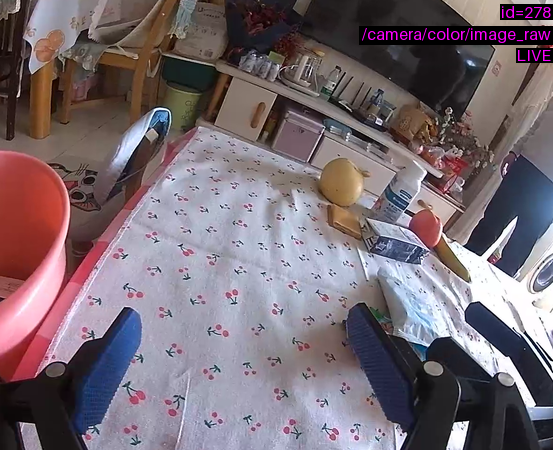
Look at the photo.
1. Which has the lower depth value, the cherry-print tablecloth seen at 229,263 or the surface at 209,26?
the cherry-print tablecloth seen at 229,263
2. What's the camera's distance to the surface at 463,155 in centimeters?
161.2cm
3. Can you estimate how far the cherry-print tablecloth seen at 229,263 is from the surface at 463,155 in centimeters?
193.9cm
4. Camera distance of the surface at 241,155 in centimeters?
49.4cm
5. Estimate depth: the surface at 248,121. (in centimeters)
140.9cm
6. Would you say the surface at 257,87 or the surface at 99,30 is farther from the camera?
the surface at 257,87
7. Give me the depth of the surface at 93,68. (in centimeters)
97.8cm
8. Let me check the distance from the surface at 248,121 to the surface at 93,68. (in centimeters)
82.6cm
